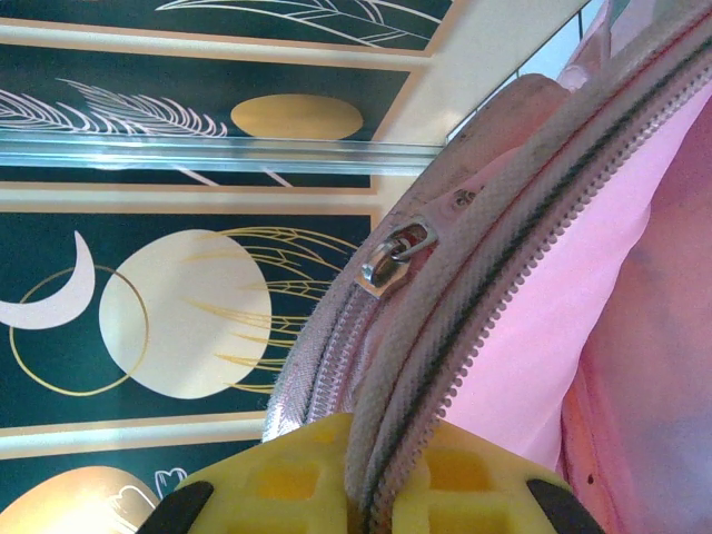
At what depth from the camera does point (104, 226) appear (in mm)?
649

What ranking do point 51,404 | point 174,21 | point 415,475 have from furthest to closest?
point 51,404
point 174,21
point 415,475

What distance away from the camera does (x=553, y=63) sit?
40.9cm

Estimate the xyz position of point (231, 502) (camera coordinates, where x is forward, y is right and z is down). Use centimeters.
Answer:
(5.9, -1.7, 3.1)

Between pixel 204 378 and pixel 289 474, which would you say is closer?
pixel 289 474

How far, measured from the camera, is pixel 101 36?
0.400 metres

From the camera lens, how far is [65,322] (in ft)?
2.081

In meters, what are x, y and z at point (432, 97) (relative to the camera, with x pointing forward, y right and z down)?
(0.538, 0.094, -0.214)

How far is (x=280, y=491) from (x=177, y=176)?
26.74 inches

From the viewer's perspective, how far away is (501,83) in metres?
0.503

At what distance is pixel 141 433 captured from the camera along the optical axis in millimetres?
645

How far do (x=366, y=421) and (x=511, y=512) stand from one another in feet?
0.077

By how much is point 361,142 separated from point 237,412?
459mm

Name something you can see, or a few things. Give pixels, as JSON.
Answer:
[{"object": "metal zipper slider", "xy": [389, 258]}]

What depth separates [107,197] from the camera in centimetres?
65.2

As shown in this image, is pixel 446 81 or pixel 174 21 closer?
pixel 174 21

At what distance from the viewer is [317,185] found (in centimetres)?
71.0

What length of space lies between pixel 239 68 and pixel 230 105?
92 millimetres
